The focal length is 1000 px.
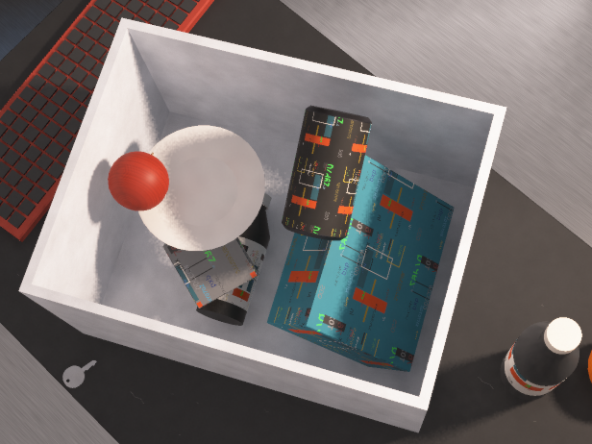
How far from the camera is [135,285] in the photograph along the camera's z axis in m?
1.17

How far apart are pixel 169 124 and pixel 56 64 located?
166 mm

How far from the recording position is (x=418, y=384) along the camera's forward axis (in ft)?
3.65

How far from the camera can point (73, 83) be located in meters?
1.24

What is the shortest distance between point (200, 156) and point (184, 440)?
31.8 centimetres

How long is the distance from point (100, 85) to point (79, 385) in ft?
1.17

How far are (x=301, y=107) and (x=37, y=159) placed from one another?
1.142 ft

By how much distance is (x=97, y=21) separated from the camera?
1.26 m

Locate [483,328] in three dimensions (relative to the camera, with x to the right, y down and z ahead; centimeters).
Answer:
(21.0, 11.9, 112.9)

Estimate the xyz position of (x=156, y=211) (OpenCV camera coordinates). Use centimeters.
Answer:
(-14.9, -1.1, 106.6)

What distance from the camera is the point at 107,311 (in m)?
0.94

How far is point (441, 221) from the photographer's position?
43.55 inches

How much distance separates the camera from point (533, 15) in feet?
7.04

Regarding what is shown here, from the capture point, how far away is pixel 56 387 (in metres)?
2.00

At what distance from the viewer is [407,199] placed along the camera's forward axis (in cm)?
107.7

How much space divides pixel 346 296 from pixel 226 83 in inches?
10.61

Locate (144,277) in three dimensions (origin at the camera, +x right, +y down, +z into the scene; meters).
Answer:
(-0.178, 0.065, 1.176)
